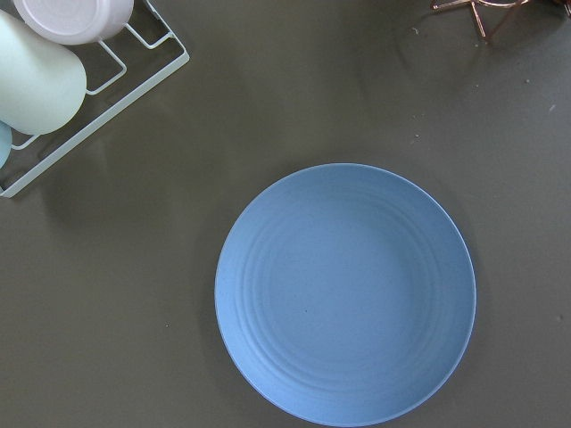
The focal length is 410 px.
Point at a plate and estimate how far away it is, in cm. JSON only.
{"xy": [345, 295], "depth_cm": 38.3}
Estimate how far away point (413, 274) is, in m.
0.38
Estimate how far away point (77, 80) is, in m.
0.31
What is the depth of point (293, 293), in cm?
38.5
